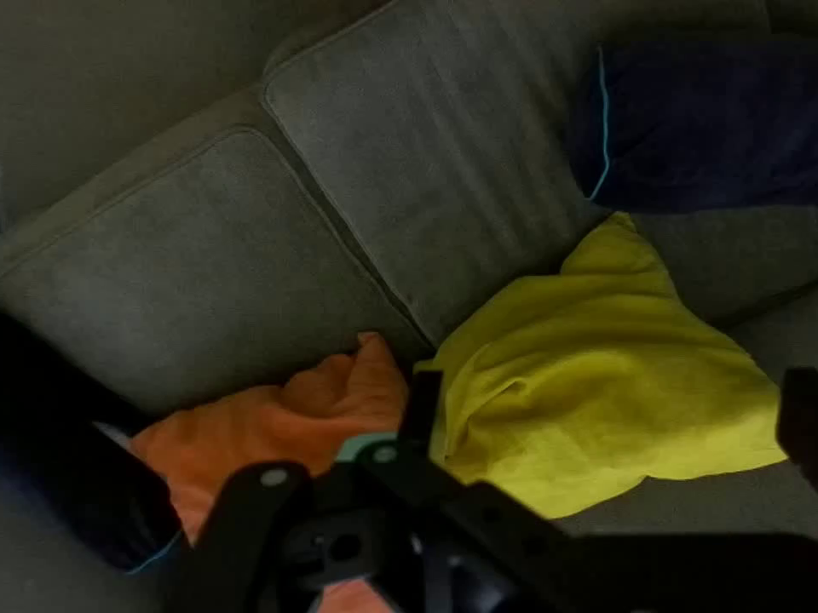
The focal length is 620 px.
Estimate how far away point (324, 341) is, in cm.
90.3
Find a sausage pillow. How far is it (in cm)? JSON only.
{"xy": [767, 128], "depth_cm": 62.4}
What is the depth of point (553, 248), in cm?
83.9
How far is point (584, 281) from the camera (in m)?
0.78
